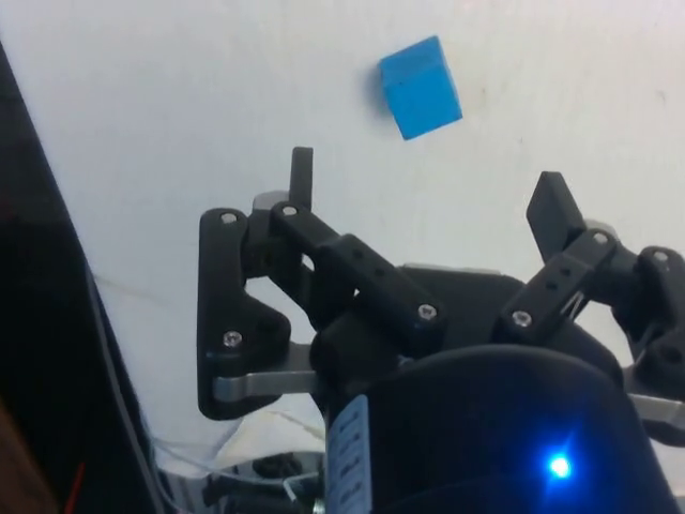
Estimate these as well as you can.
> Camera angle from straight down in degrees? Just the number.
40
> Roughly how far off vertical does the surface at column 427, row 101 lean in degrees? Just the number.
90
